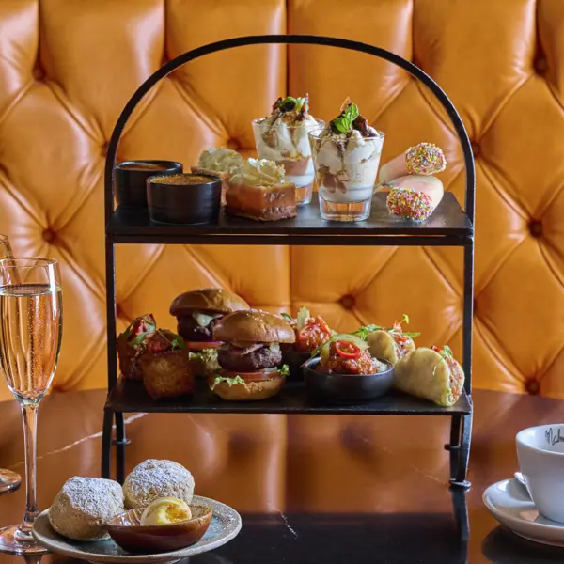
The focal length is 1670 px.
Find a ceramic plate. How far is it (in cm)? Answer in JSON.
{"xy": [116, 554], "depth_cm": 124.8}
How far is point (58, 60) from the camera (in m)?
1.89
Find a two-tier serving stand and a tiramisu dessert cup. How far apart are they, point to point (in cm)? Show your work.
Two-tier serving stand: at (293, 234), depth ≈ 140.1 cm
Tiramisu dessert cup: at (346, 164), depth ≈ 140.6 cm
Gap in the image plane ≈ 7.4 cm
Depth gap = 140.6 − 140.1 = 0.5 cm
Total distance = √(gap in the image plane² + depth gap²) = √(7.4² + 0.5²) = 7.4 cm
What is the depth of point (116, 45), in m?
1.88
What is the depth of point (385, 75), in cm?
189.6
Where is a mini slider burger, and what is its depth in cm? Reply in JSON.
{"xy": [250, 355], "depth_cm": 144.5}
